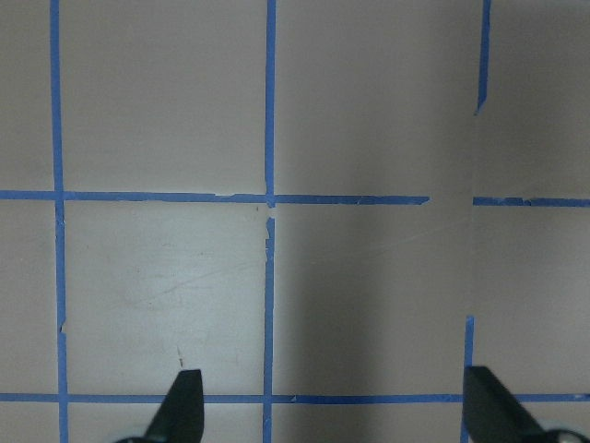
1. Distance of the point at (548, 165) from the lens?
20 in
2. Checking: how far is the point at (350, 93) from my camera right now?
19 in
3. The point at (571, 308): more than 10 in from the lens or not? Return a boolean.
True
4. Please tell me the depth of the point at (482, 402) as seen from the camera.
5 in
